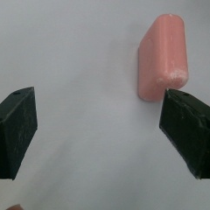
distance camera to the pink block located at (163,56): 7.0 inches
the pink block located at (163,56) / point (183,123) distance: 4.0 inches
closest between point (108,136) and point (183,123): Point (183,123)
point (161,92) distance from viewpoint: 7.3 inches
